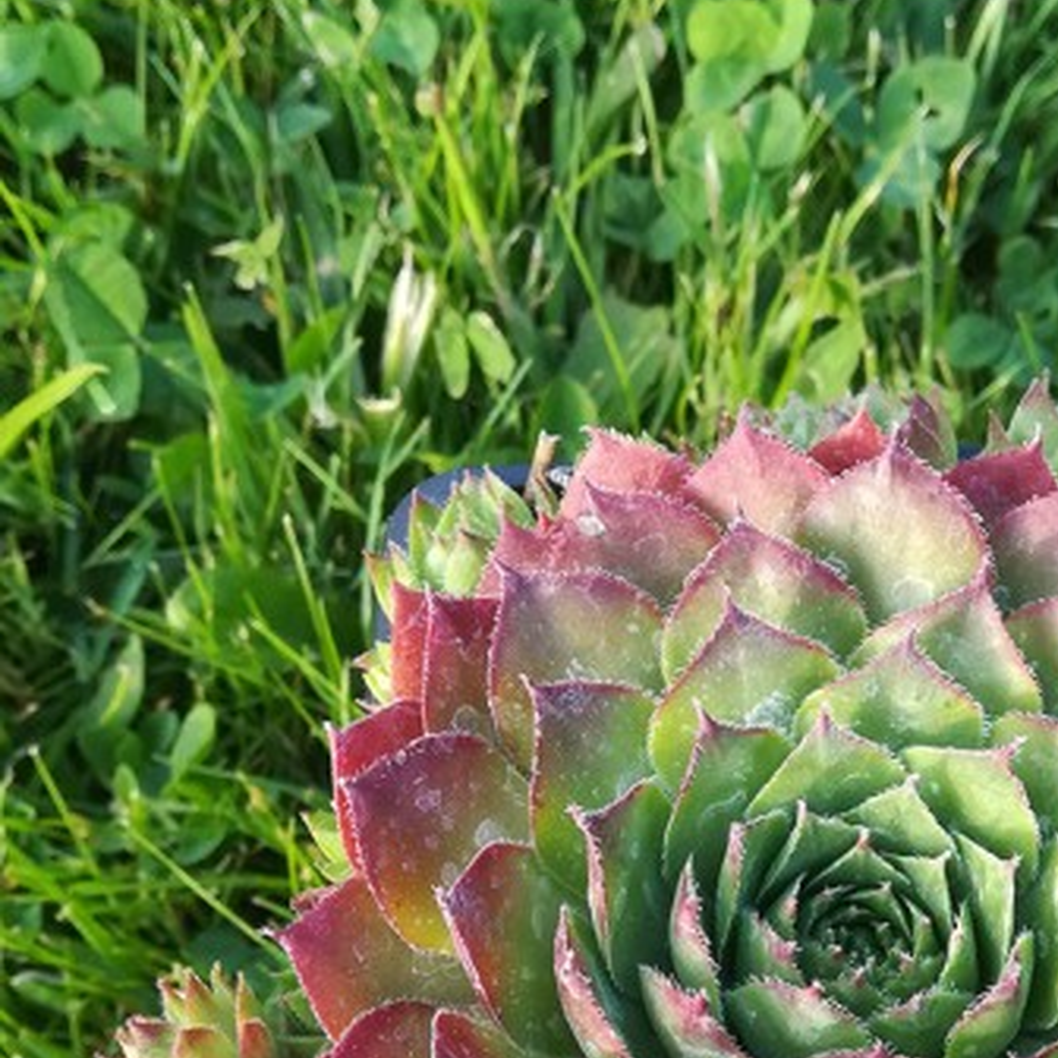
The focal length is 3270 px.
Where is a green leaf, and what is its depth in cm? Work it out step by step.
Position in the image: (102, 319)
Opposite edges: (83, 247), (124, 417)
Size in pixels = sqrt((124 - 83)^2 + (417 - 247)^2) = 175 px
True size: about 2.2 cm
Depth = focal length * true size / size in pixels = 3270 * 2.2 / 175 = 41.1 cm
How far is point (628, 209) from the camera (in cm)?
43.2
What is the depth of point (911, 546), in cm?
27.8
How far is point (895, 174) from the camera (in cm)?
42.8
